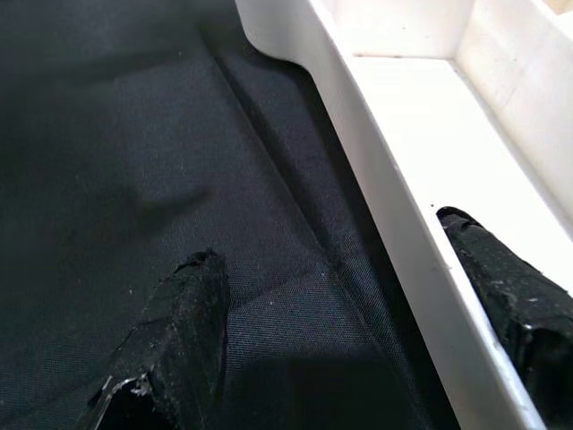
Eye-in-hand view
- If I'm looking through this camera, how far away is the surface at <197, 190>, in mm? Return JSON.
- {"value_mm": 140}
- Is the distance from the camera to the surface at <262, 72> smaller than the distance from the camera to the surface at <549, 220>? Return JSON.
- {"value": false}
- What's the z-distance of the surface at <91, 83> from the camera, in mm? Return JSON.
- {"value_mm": 180}
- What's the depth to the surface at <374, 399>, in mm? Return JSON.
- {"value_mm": 96}
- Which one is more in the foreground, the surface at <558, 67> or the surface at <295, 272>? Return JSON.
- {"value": "surface at <295, 272>"}
